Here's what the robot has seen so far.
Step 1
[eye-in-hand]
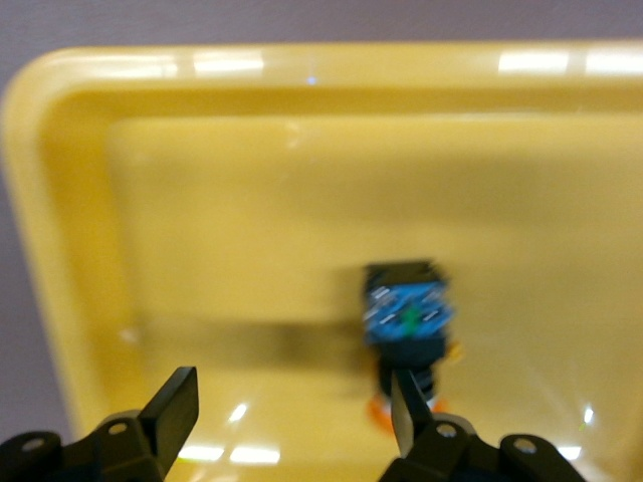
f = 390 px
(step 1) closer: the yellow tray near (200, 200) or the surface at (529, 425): The yellow tray near (200, 200)
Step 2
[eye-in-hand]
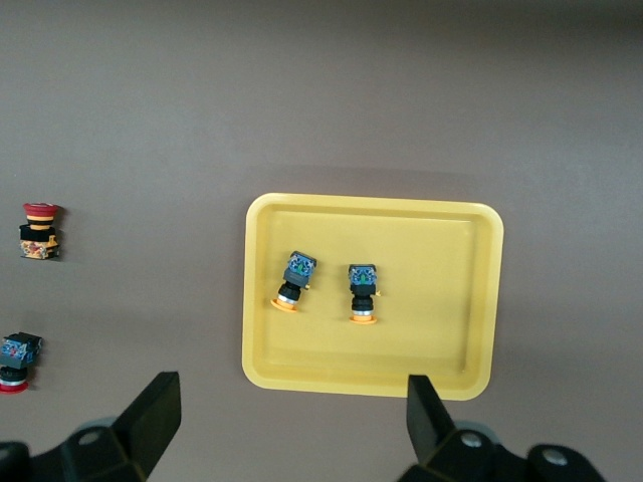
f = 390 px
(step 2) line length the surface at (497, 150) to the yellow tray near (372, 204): 7.3 in
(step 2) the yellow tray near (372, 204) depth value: 19.7 in
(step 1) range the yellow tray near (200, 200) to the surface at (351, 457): 6.7 in
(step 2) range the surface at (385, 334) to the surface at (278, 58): 15.9 in
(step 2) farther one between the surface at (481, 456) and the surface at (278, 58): The surface at (278, 58)
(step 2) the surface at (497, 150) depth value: 20.2 in
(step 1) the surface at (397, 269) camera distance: 7.1 in
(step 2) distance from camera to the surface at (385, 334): 21.4 in
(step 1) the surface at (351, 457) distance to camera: 9.0 in
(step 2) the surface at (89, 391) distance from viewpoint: 22.4 in
